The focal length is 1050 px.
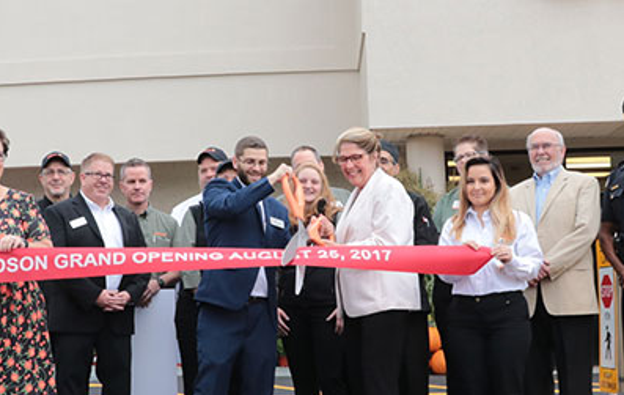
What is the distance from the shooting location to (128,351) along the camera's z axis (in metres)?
6.74

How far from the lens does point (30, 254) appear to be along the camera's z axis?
18.6 feet

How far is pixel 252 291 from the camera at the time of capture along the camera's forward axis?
6.33 m

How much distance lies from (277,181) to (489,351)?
5.20 feet

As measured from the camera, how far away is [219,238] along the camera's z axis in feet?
20.9

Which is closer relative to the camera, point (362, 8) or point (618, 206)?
point (618, 206)

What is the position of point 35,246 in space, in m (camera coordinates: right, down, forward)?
(-1.54, 0.27, 5.75)

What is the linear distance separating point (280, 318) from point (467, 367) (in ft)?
4.68

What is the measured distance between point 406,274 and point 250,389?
1.16 metres

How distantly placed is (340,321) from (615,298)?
175 centimetres

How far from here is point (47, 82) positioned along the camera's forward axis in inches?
678

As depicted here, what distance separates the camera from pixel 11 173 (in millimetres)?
18134

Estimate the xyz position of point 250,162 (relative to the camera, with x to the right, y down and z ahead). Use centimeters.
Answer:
(-37, -21, 637)

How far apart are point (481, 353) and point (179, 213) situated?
11.1ft

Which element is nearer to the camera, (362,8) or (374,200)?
(374,200)

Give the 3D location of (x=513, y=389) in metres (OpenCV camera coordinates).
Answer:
(1.15, 1.10, 6.17)

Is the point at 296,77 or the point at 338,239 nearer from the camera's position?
the point at 338,239

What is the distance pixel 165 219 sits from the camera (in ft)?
26.5

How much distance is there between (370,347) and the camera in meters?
6.09

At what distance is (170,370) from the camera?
704 centimetres

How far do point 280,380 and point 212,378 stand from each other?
630cm
